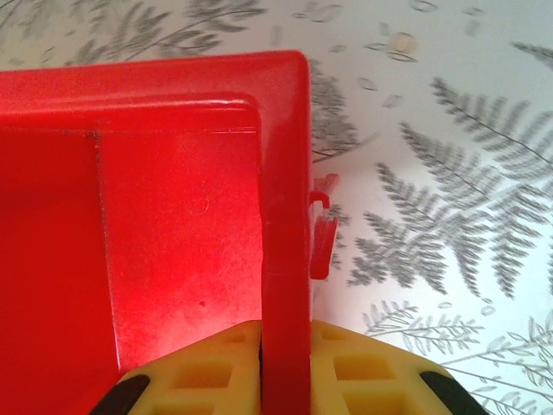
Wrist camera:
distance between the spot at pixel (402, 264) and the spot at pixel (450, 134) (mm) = 56
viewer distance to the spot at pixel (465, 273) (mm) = 139
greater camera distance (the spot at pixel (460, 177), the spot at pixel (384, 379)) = spot at pixel (460, 177)
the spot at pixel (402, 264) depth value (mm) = 143
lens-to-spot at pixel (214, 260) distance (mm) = 135
